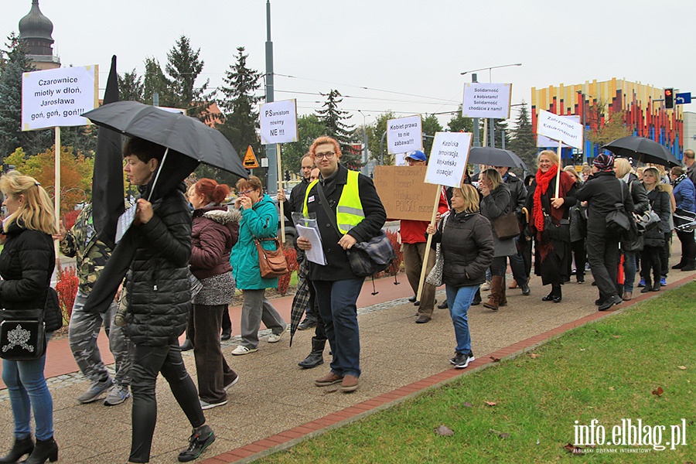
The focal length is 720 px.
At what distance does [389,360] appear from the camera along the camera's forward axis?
706 centimetres

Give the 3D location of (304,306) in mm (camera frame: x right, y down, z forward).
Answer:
(-446, 762, 7340)

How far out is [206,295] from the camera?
5664 millimetres

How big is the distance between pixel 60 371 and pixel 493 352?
434cm

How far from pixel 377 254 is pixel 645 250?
6.67m

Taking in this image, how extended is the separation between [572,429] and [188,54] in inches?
2561

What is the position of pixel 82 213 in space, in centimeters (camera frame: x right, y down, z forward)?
(-226, -15, 612)

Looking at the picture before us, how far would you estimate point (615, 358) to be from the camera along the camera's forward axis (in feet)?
21.8

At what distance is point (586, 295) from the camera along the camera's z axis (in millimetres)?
10773

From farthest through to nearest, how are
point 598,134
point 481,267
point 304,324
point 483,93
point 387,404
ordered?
point 598,134 → point 483,93 → point 304,324 → point 481,267 → point 387,404

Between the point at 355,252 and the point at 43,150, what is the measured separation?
3684cm

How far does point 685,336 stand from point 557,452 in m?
3.83

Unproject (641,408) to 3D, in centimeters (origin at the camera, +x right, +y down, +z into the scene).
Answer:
(212, 128, 519)

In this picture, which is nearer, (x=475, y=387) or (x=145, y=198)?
(x=145, y=198)

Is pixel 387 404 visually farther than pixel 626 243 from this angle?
No

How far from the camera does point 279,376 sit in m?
6.68

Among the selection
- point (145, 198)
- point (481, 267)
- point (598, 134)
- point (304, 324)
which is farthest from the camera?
point (598, 134)

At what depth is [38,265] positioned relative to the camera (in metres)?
4.47

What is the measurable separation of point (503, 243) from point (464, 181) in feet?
5.70

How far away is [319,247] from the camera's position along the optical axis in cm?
593

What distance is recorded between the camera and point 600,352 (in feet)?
22.6

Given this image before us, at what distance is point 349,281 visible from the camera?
236 inches
